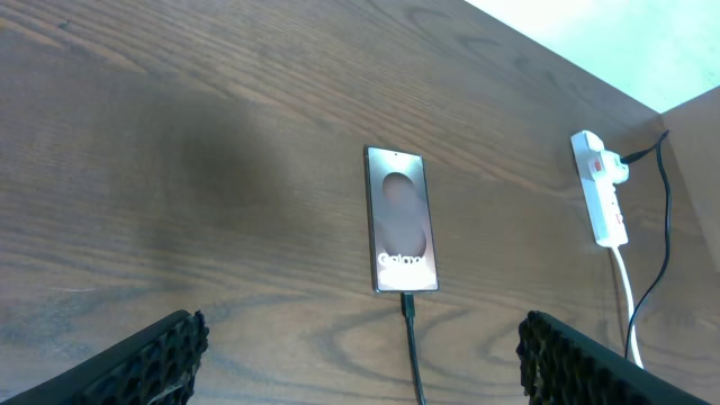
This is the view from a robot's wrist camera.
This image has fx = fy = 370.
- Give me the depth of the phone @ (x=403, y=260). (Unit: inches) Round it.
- Approximately 15 in.
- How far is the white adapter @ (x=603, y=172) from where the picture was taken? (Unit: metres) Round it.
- 0.59 m or so.
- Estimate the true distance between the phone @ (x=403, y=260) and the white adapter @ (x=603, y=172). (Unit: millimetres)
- Approximately 416 mm.
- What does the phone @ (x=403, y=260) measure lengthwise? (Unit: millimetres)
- I'd put the phone @ (x=403, y=260) at 159 mm.
